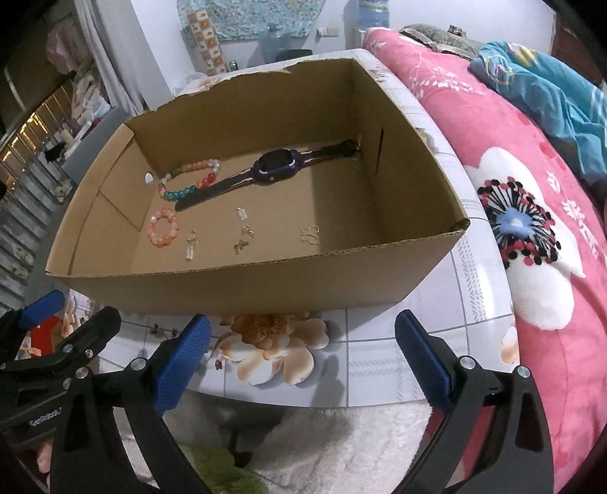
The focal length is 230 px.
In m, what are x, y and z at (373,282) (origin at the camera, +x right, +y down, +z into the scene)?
(0.037, 0.016, 0.116)

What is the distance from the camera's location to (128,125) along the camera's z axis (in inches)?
8.20

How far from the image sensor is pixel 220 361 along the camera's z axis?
0.568 ft

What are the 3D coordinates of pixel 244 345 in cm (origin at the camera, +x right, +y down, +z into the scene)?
(-4.7, 7.9, 17.8)

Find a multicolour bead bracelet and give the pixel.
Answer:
[189,189]

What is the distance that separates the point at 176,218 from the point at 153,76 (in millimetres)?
1788

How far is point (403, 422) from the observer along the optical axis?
141 millimetres

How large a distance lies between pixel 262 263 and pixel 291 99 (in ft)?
0.721

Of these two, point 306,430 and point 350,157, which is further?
point 350,157

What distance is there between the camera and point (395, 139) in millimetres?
132

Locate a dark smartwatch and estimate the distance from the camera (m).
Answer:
(275, 165), 0.243 m

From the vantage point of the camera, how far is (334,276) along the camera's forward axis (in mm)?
104

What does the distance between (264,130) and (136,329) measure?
0.273m

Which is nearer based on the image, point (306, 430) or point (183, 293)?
point (183, 293)

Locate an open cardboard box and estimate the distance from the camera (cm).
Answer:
(246, 288), 11.5 cm

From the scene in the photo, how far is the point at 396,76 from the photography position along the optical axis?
369 mm

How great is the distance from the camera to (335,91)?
0.211 metres

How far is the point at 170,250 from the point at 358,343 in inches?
8.41

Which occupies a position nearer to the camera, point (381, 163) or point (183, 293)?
point (183, 293)

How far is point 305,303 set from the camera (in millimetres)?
151

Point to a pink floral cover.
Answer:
(512, 190)
